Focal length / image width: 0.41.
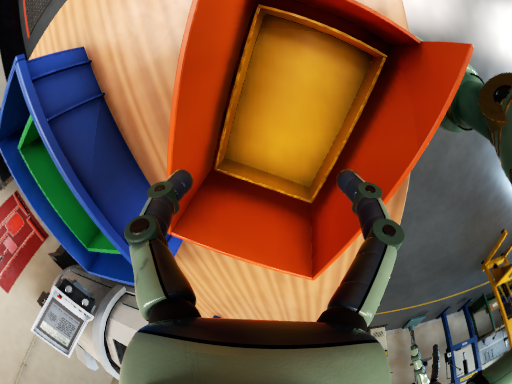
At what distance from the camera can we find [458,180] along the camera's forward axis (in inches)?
41.34

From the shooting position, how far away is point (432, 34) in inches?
23.64

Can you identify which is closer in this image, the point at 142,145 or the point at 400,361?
the point at 142,145

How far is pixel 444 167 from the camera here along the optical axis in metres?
1.03

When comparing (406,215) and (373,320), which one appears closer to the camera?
(406,215)

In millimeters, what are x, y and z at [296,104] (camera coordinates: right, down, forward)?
(42, -91, 201)

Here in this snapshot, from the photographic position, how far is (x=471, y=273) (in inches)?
65.06

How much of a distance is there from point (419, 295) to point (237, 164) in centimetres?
328.4

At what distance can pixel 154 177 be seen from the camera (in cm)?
30.5

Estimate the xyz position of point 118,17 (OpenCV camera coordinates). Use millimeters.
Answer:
(-176, -223, 158)

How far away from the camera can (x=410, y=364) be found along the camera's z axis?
2.04m

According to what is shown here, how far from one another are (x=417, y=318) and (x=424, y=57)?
438.6 centimetres

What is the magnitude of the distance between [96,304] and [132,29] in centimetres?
234.3

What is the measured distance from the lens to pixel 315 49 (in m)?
0.16

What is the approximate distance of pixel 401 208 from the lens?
0.26m

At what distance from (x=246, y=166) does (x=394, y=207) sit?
0.22 meters

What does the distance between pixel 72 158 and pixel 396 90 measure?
348 millimetres

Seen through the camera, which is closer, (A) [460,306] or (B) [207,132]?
(B) [207,132]

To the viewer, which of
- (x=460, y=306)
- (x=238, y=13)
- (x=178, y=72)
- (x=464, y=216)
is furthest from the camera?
(x=460, y=306)

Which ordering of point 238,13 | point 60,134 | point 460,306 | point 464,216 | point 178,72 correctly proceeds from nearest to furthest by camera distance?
point 178,72, point 238,13, point 60,134, point 464,216, point 460,306

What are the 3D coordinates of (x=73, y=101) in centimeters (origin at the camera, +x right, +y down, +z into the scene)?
(-23.9, -11.9, 18.1)

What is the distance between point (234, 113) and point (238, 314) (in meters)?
0.62

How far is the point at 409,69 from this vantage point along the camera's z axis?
0.11 meters
